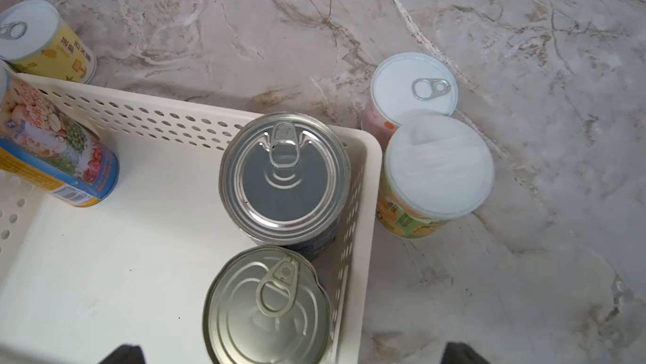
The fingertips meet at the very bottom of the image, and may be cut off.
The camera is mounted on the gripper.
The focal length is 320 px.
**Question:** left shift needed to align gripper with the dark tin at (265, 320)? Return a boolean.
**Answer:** True

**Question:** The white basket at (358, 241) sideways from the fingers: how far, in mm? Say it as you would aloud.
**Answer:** Right by forty-two millimetres

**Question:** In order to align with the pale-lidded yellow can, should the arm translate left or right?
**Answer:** Left

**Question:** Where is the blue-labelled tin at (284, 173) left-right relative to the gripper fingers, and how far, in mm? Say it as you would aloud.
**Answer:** Left by nine millimetres

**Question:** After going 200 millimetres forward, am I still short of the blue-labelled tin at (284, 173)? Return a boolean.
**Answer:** False

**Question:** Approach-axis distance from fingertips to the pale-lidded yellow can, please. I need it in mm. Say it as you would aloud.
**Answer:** One hundred forty-five millimetres

